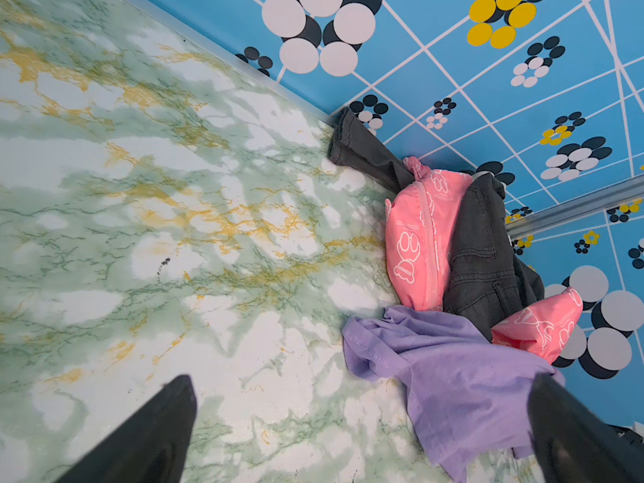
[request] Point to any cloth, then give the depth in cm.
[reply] [459, 378], 44cm
